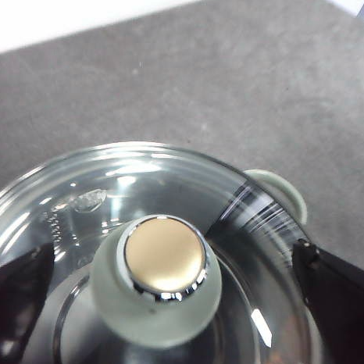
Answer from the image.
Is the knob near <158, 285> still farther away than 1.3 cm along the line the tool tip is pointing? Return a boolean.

True

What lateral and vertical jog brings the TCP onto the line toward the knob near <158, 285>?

Left: 0.8 cm and down: 3.6 cm

